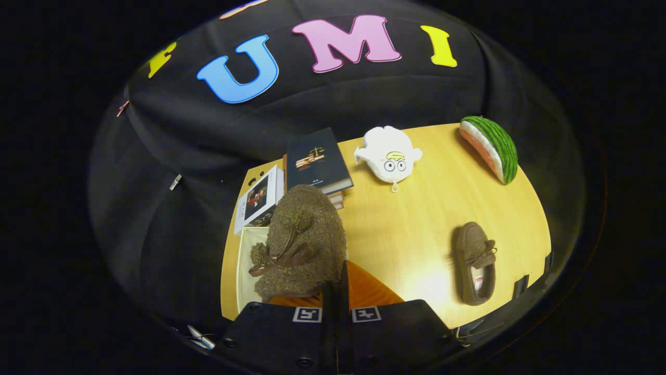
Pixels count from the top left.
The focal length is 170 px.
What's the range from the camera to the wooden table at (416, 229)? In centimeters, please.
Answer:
Approximately 38.7 cm.
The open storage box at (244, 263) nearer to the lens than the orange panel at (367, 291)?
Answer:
no
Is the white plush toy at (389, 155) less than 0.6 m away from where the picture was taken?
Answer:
yes
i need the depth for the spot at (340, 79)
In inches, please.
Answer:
Its depth is about 19.9 in.
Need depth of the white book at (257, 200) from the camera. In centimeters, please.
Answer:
About 47.5 cm from the camera.
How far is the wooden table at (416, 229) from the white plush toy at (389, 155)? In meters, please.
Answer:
~0.228 m
